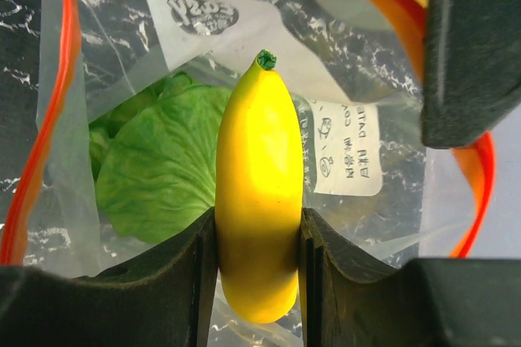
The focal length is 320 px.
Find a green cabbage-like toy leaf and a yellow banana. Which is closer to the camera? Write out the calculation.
Green cabbage-like toy leaf: pixel (157, 178), depth ≈ 23.8 cm
Yellow banana: pixel (257, 203), depth ≈ 11.0 cm
Compare the depths: 11.0 < 23.8
Closer to the camera: yellow banana
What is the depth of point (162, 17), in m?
0.304
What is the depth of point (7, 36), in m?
0.237
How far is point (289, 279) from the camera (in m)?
0.131
